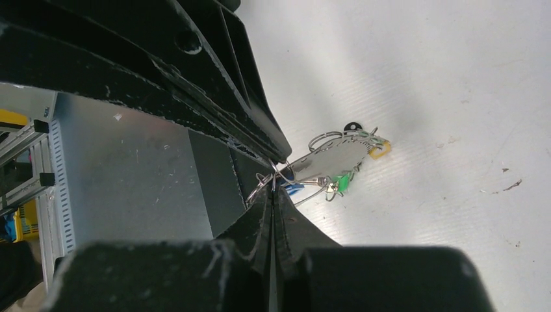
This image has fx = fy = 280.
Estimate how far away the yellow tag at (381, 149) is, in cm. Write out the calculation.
True size ≈ 2.4 cm
Opposite edges: (371, 156), (390, 145)
Size in the image = sqrt((390 - 371)^2 + (156 - 145)^2) = 22 px
Depth = focal length * true size / size in the image = 280 * 2.4 / 22 = 30.5 cm
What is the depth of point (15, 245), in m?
0.771
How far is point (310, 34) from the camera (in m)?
0.371
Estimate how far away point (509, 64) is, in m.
0.276
